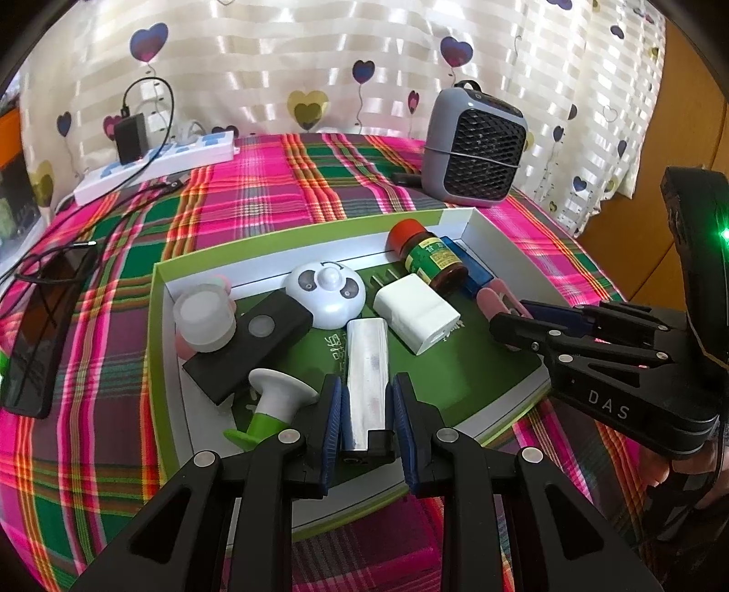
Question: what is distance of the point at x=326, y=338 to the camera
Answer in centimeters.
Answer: I'd say 15.1 centimeters.

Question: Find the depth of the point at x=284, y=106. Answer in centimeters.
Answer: Depth: 34.8 centimeters.

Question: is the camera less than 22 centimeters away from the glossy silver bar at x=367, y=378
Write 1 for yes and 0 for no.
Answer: 1

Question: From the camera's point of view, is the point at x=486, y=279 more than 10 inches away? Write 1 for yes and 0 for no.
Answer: 0

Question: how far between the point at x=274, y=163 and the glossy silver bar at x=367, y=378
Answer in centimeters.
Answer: Just about 29.5 centimeters.

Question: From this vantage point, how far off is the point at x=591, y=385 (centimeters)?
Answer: I'd estimate 7.8 centimeters.

